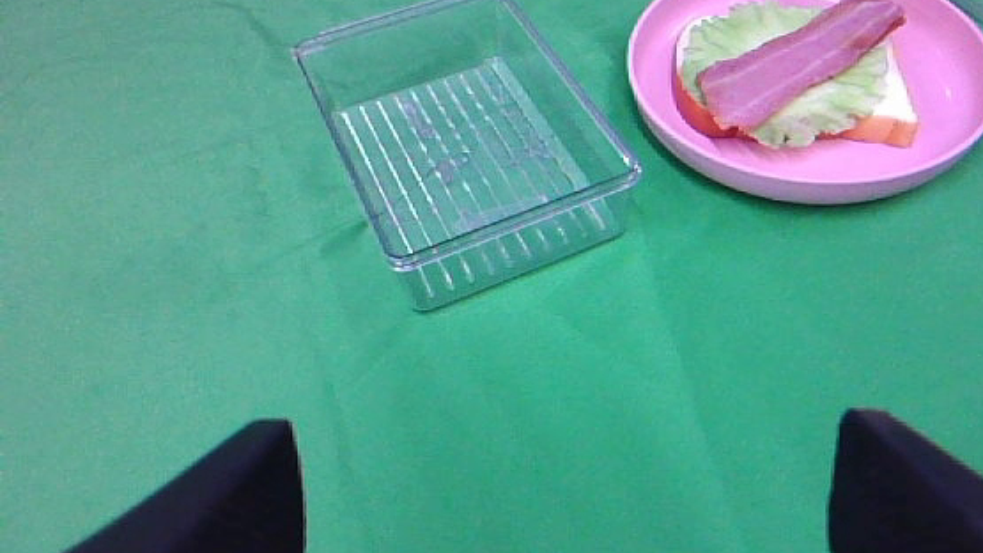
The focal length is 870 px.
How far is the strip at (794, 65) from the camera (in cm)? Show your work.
True size ≈ 13.0 cm
Endpoints: (708, 109), (901, 12)
Size in pixels = √((901 − 708)² + (109 − 12)²) = 216 px
Depth = focal length × true size / size in pixels = 870 × 13.0 / 216 = 52.4 cm
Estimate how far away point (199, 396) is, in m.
0.42
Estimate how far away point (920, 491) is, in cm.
9.6
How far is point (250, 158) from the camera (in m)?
0.52
